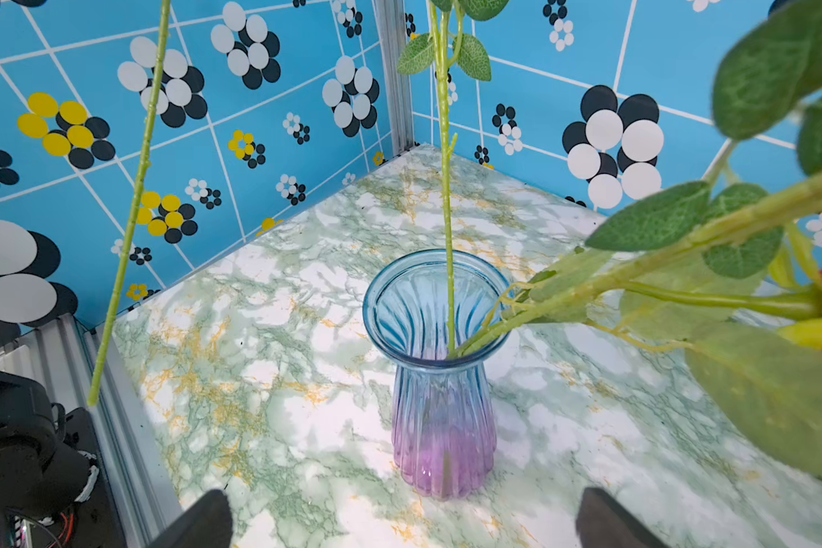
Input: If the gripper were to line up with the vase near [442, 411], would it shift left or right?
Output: right
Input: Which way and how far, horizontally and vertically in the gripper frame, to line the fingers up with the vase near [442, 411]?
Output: 3.4 cm right and 10.9 cm down.
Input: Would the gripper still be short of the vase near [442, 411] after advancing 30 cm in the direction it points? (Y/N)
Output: N.
